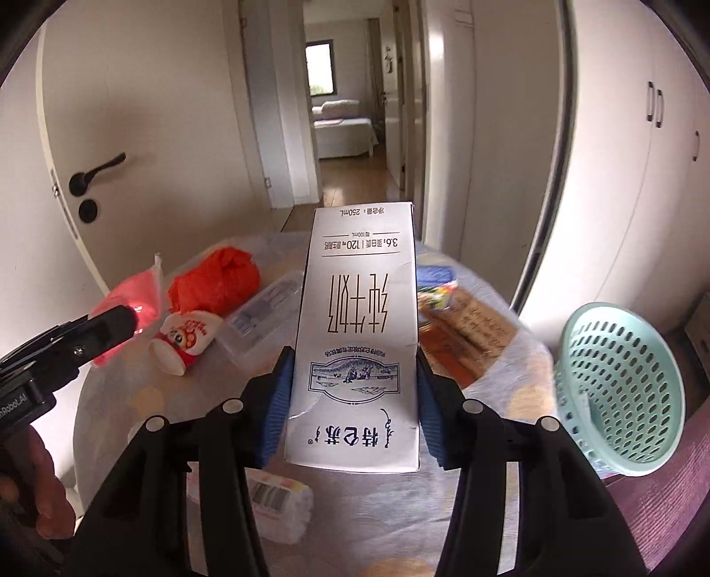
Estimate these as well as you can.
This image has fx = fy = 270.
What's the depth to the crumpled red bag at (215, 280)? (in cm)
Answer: 28.4 centimeters
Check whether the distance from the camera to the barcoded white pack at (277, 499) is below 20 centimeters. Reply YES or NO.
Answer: YES
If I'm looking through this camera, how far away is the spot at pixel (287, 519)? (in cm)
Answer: 12.3 centimeters
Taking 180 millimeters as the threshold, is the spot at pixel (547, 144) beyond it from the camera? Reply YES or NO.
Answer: YES
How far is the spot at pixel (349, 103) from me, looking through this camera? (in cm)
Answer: 378.9 centimeters
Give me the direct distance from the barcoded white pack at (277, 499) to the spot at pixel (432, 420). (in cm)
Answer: 12.9 centimeters
